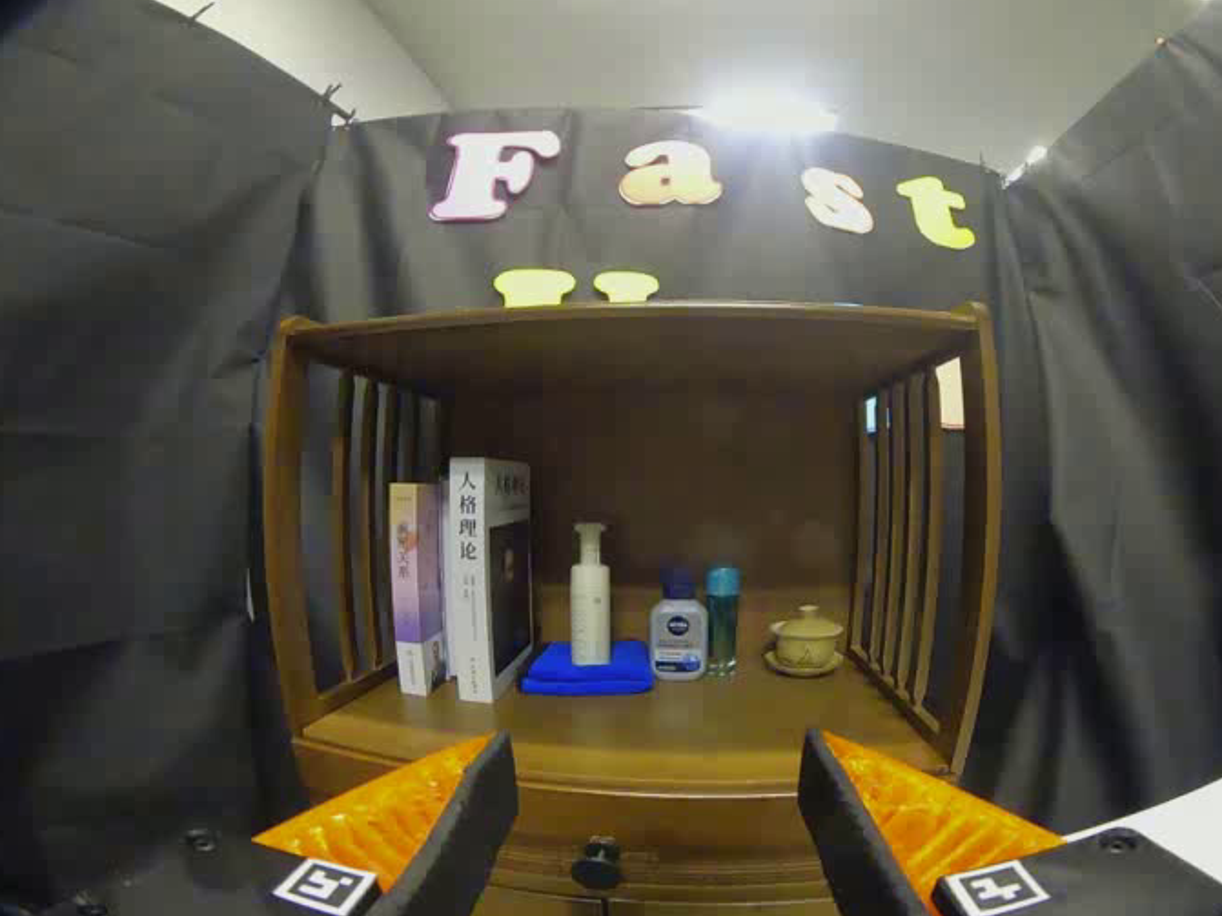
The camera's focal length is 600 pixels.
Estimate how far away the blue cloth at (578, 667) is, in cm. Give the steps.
Actual size ≈ 12.2 cm
Endpoints: (528, 669), (648, 666)
Size in pixels = √((648 − 528)² + (669 − 666)²) = 120 px
Distance = focal length × actual size / size in pixels = 600 × 12.2 / 120 = 61.0 cm
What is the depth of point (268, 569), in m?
0.386
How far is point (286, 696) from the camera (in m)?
0.385
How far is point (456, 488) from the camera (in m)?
0.516
